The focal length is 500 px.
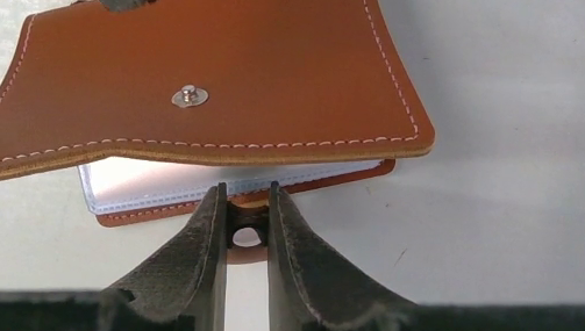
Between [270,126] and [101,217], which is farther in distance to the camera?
[101,217]

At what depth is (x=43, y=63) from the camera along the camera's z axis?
13.2cm

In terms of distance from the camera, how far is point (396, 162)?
0.173 meters

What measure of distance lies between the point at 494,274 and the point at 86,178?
14.3 cm

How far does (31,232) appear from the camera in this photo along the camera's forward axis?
17.7cm

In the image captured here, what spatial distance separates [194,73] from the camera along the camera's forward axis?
0.399ft

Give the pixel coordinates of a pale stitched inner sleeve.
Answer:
[221, 174]

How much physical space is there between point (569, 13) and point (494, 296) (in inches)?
3.86

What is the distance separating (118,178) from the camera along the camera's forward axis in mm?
155

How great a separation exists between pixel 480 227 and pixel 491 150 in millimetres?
27

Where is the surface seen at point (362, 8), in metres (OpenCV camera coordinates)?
(0.018, -0.042, 0.133)

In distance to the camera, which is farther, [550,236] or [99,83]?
[550,236]

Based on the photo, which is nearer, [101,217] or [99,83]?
[99,83]

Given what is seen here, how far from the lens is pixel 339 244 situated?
179mm

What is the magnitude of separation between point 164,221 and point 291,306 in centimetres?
11.3

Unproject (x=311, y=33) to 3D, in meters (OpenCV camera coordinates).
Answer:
(0.005, -0.034, 0.128)

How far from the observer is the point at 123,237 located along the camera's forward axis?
0.177 meters

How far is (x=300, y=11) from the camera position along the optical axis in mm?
134
